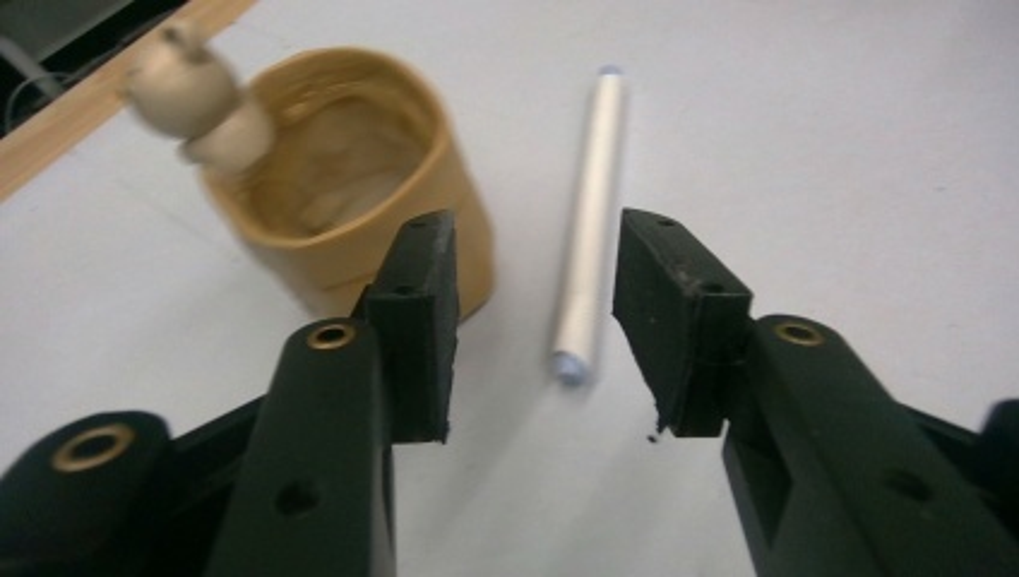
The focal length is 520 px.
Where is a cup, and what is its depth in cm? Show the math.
Position in the image: (313, 258)
Opposite edges: (254, 248), (458, 146)
Span in pixels = sqrt((458 - 254)**2 + (248 - 146)**2) = 228 px
Physical span ~ 5.5 cm
Distance = focal length * physical span / span in pixels = 520 * 5.5 / 228 = 12.5 cm
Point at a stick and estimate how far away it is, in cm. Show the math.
Position in the image: (594, 205)
Opposite edges: (570, 224), (610, 229)
Span in pixels = sqrt((610 - 570)**2 + (229 - 224)**2) = 40 px
Physical span ~ 1.6 cm
Distance = focal length * physical span / span in pixels = 520 * 1.6 / 40 = 20.8 cm
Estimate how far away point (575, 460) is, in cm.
16.1
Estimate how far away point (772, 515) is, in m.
0.069
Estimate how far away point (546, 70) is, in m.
0.254
